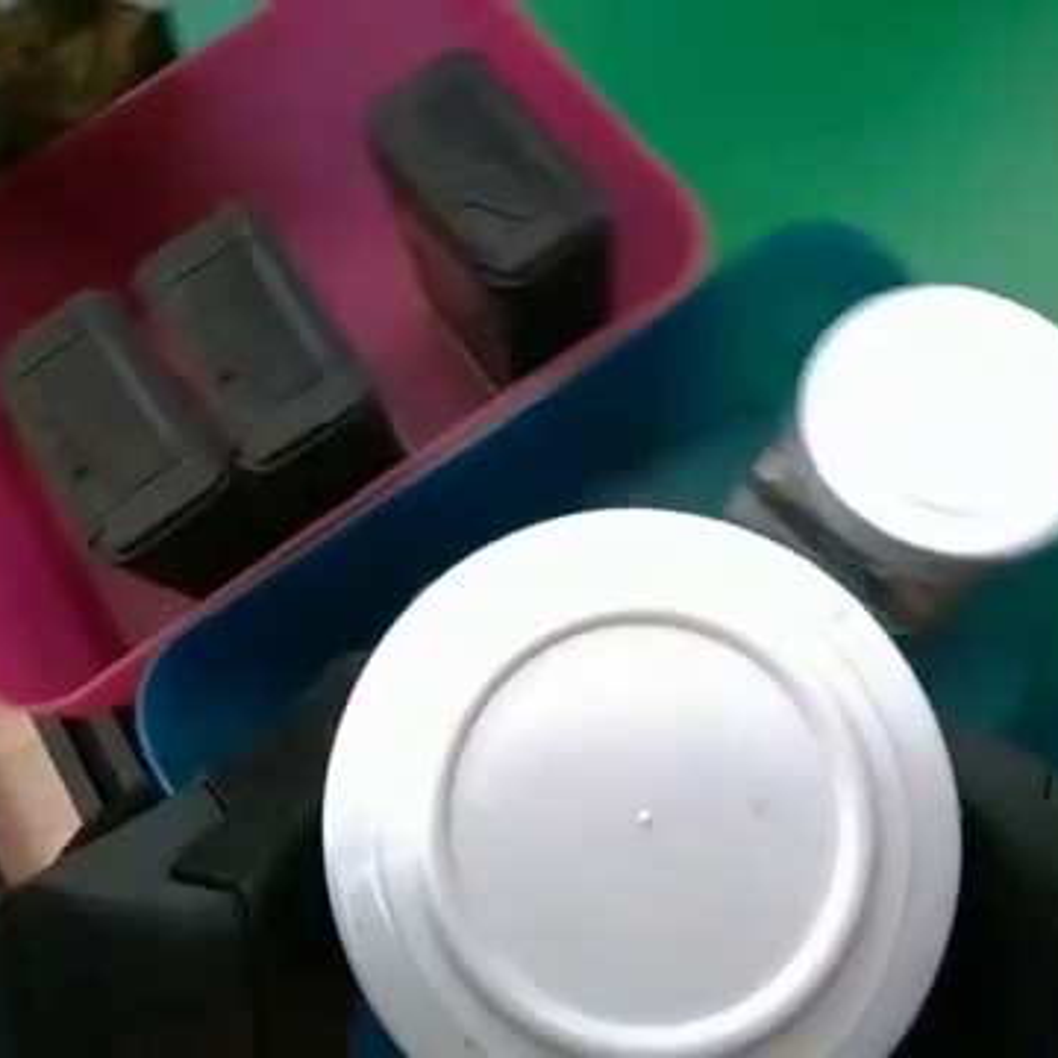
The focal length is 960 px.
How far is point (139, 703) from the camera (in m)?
0.196
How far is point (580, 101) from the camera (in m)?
0.230
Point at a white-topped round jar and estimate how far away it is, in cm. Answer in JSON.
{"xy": [642, 803], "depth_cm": 6.5}
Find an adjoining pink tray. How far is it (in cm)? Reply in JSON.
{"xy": [236, 130], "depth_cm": 25.6}
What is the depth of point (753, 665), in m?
0.068
